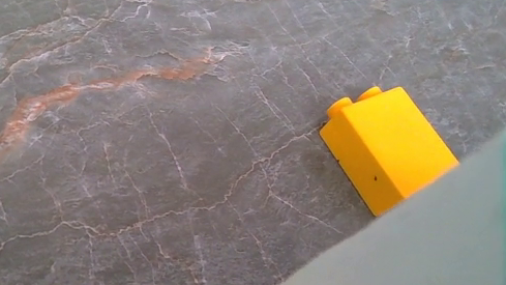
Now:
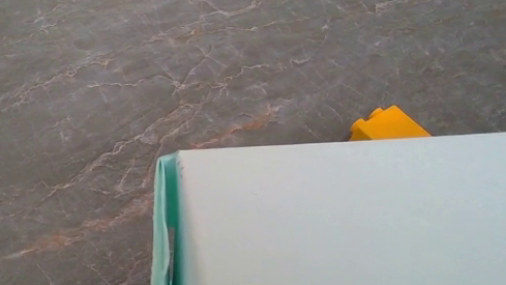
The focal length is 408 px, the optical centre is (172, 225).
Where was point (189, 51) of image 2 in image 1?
out of view
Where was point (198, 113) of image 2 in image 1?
[90, 35]
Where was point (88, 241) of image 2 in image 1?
out of view
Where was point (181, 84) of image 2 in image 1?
out of view
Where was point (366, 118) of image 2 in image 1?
[355, 99]
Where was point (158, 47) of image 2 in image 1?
out of view
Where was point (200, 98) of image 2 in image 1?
[101, 12]
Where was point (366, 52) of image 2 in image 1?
[370, 4]
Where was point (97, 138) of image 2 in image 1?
out of view
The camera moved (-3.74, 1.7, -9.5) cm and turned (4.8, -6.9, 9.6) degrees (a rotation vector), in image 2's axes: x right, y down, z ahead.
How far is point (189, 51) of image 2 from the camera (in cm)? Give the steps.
Same point in image 1: out of view, so can't triangulate
Estimated depth ≈ 27.6 cm
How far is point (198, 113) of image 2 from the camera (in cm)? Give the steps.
Same point in image 1: (90, 35)
Lens distortion: small
With the camera's turn undone = (90, 35) rotated by (-4.8, 6.9, -9.6) degrees = (116, 90)
Parallax in x = 116 - 198 = -82 px
Pixels from centre = 116 - 172 = -56 px
Depth = (focal length * move right - pixels from centre * move ahead) / parallax = (408 * (-3.74) - (-56) * (-9.5)) / (-82) = (-1525.92 - 532) / (-82) = -2057.92 / (-82) = 25.1 cm
